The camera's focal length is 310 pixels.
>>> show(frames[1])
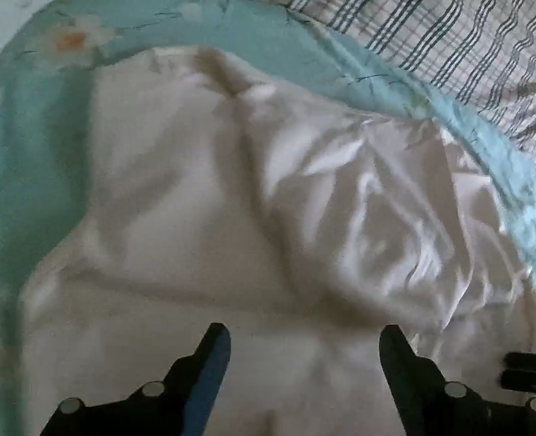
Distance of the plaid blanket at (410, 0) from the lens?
372 millimeters.

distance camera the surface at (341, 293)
177 millimeters.

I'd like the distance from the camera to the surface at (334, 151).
263 millimeters.

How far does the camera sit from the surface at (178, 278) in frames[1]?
165 millimeters.

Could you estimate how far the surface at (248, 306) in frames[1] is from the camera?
173 millimeters.

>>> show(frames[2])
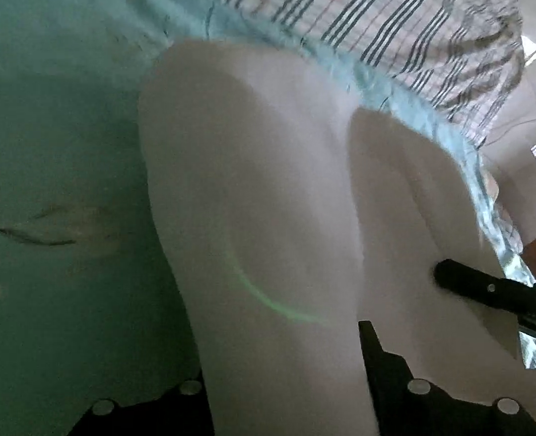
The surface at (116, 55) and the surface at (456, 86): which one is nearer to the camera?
The surface at (116, 55).

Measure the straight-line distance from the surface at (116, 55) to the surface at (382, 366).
271 millimeters.

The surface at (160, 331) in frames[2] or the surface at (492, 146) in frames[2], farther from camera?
The surface at (492, 146) in frames[2].

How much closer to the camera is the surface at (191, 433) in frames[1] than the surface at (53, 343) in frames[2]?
50 millimeters.

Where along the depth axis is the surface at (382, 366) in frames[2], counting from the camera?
78 millimeters.

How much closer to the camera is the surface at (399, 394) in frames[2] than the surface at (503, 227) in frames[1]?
275 millimeters.

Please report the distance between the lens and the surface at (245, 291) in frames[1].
177 millimeters.

